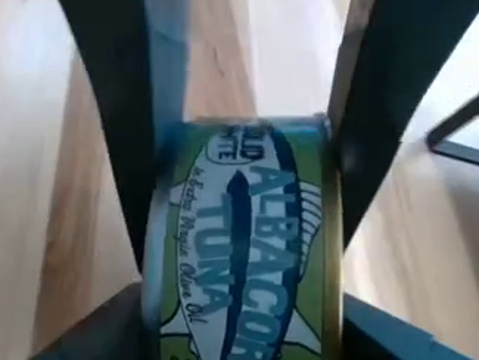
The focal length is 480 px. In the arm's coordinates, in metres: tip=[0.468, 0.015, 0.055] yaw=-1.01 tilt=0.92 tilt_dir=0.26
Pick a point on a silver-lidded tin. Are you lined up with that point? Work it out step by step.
Silver-lidded tin: at (243, 232)
Where the gripper would land if lowered vertically: (235, 300)
Offset right in the image ≈ -0.013 m
Offset up in the image ≈ 0.001 m
Image right, in the arm's axes = (cos(yaw), sin(yaw)) = (cos(-1.01), sin(-1.01)) = (0.532, -0.847)
Image up, in the arm's axes = (-sin(yaw), cos(yaw)) = (0.847, 0.532)
Move = offset right × image right + offset up × image up = -0.013 × (0.532, -0.847) + 0.001 × (0.847, 0.532) = (-0.006, 0.012) m
New position = tip + move = (0.468, 0.015) + (-0.006, 0.012) = (0.462, 0.027) m
Length of the move = √((-0.006)² + 0.012²) = 0.013 m
Lined up (within 0.02 m)? 0.013 < 0.02, so yes
